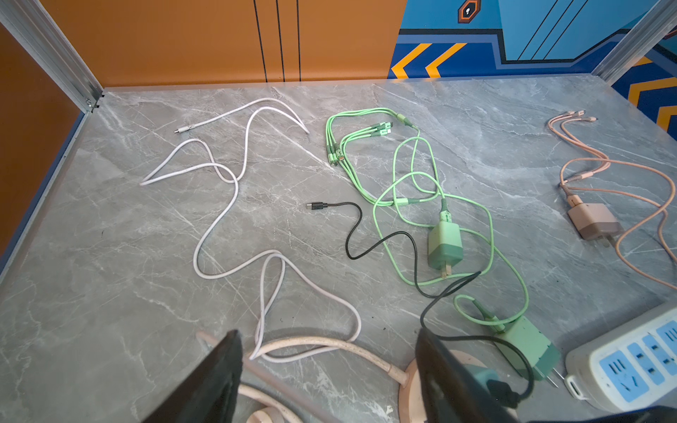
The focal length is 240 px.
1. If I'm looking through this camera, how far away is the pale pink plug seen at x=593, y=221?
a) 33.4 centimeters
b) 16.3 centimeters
a
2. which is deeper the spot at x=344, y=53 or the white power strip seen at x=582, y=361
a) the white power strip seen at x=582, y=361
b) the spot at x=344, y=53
b
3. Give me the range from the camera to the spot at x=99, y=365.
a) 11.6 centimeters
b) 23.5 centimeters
b
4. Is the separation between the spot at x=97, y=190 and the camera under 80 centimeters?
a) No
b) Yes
b
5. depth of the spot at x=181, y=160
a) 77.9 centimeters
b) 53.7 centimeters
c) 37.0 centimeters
c
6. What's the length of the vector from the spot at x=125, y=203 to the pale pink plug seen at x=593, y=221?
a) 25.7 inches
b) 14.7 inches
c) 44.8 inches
a
